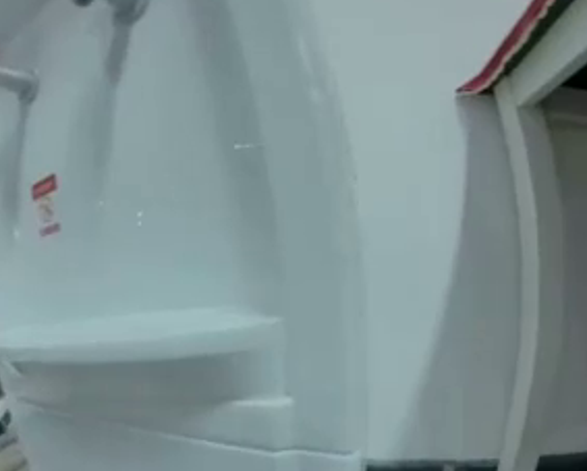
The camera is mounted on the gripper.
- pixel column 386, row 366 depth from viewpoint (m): 0.52
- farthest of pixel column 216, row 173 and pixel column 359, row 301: pixel column 216, row 173
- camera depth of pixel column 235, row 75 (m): 0.15
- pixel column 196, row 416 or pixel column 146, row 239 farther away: pixel column 146, row 239
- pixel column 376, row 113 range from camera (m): 0.56
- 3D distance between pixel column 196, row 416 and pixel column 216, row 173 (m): 0.12
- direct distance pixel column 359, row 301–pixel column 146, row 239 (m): 0.12
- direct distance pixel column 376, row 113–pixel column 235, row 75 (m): 0.46
